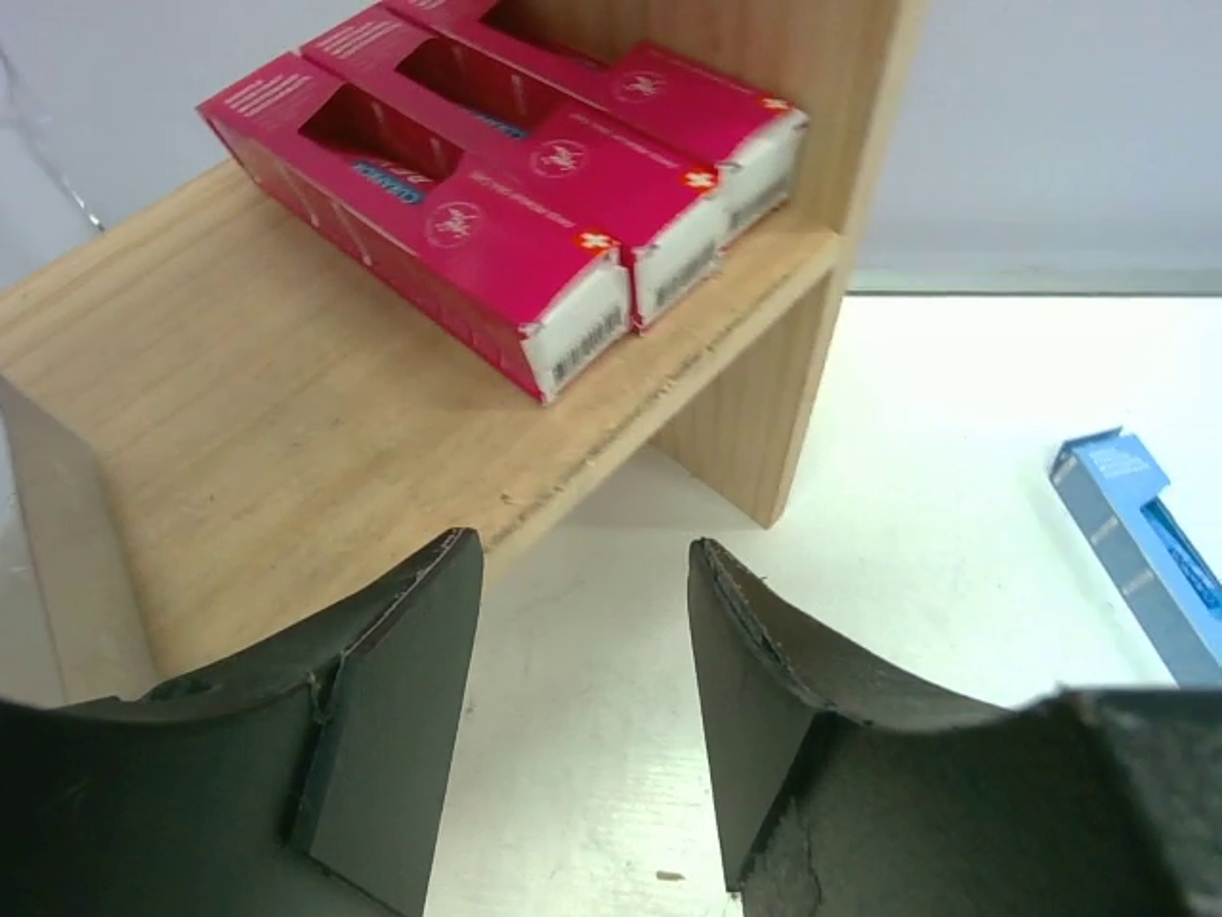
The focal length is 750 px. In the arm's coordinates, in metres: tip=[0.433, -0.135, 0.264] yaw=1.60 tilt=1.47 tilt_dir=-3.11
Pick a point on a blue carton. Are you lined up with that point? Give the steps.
Blue carton: pixel (1110, 478)
Spot straight below the gripper: (633, 791)
Gap right in the picture ≈ 0.251 m
Gap up in the picture ≈ 0.144 m
Picture right, in the arm's axes = (cos(yaw), sin(yaw)) = (cos(1.60), sin(1.60)) = (-0.029, 1.000)
Picture up, in the arm's axes = (-sin(yaw), cos(yaw)) = (-1.000, -0.029)
Move = gap right × picture right + gap up × picture up = 0.251 × (-0.029, 1.000) + 0.144 × (-1.000, -0.029) = (-0.151, 0.247) m
Goal = tip + move = (0.433, -0.135) + (-0.151, 0.247) = (0.282, 0.112) m
Distance to move = √((-0.151)² + 0.247²) = 0.289 m
Lined up (within 0.02 m)? 0.289 ≥ 0.02, so no
